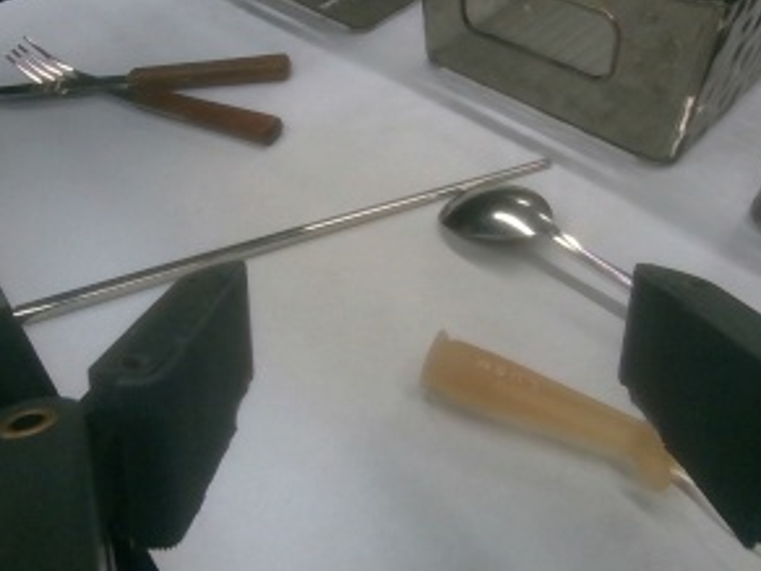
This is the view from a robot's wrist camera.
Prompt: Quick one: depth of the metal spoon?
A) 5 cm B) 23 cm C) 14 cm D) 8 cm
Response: B

